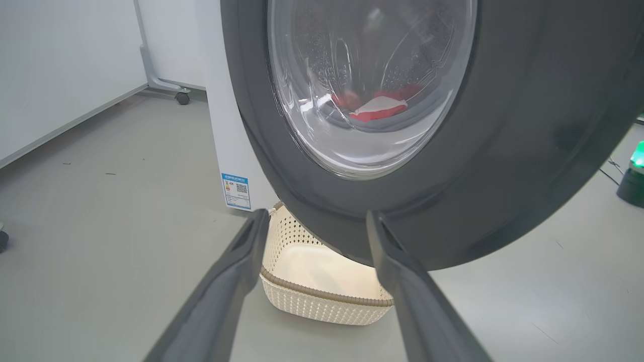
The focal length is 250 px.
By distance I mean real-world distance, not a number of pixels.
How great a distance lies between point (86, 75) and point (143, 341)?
91.8cm

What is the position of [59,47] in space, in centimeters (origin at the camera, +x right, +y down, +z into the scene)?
(-80.5, -44.9, 69.5)

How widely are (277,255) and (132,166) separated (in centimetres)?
59.9

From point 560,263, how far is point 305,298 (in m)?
0.76

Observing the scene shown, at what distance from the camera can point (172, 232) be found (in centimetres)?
60.1

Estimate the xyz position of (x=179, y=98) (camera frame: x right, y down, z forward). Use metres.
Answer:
(-0.683, -0.459, 1.160)

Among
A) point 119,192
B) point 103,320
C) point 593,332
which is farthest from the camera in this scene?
point 119,192

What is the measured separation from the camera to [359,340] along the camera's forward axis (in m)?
0.47

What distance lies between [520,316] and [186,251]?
0.78m

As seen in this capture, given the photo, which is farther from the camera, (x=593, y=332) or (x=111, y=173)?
(x=111, y=173)

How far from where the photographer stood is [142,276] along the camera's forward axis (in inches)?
20.01

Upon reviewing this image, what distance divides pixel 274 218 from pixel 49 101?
0.84 metres

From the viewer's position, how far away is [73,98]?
0.78 m

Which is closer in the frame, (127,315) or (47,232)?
(127,315)

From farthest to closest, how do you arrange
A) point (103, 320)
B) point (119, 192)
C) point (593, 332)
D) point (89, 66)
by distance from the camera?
point (89, 66), point (119, 192), point (593, 332), point (103, 320)

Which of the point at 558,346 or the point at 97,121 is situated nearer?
the point at 558,346

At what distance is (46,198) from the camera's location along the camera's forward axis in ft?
2.06

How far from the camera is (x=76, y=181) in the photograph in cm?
69.1

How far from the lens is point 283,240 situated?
0.56m

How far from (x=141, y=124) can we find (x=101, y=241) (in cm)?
61.0

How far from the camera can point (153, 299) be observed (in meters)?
0.48

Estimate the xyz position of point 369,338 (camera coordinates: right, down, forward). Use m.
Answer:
(0.089, 0.279, 0.474)

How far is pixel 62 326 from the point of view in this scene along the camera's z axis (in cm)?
41.5
